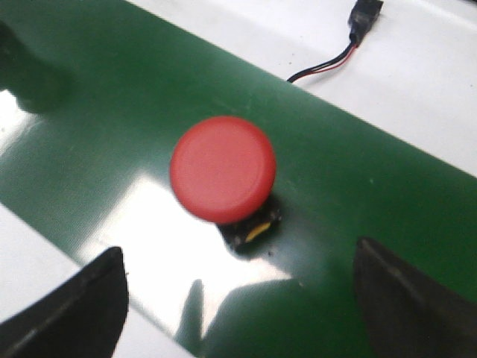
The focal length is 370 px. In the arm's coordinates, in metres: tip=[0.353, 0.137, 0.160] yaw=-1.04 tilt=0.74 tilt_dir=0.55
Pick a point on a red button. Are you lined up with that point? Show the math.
Red button: at (222, 163)
Going straight down, the gripper lands at: (248, 288)
Offset right in the image: about -0.007 m
Offset up in the image: about 0.036 m
Image right, in the arm's axes = (cos(yaw), sin(yaw)) = (cos(-1.04), sin(-1.04)) = (0.506, -0.862)
Image up, in the arm's axes = (-sin(yaw), cos(yaw)) = (0.862, 0.506)
Move = offset right * image right + offset up * image up = -0.007 * (0.506, -0.862) + 0.036 * (0.862, 0.506) = (0.027, 0.024) m
Goal = tip + move = (0.353, 0.137) + (0.027, 0.024) = (0.380, 0.161) m
Distance to move = sqrt(0.027^2 + 0.024^2) = 0.036 m
Lined up (within 0.02 m)? 0.036 >= 0.02, so no
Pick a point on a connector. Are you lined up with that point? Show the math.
Connector: at (365, 13)
Going straight down, the gripper lands at: (248, 288)
Offset right in the image: about 0.097 m
Offset up in the image: about 0.209 m
Image right, in the arm's axes = (cos(yaw), sin(yaw)) = (cos(-1.04), sin(-1.04)) = (0.506, -0.862)
Image up, in the arm's axes = (-sin(yaw), cos(yaw)) = (0.862, 0.506)
Move = offset right * image right + offset up * image up = 0.097 * (0.506, -0.862) + 0.209 * (0.862, 0.506) = (0.229, 0.022) m
Goal = tip + move = (0.353, 0.137) + (0.229, 0.022) = (0.582, 0.159) m
Distance to move = sqrt(0.229^2 + 0.022^2) = 0.230 m
Lined up (within 0.02 m)? 0.230 >= 0.02, so no
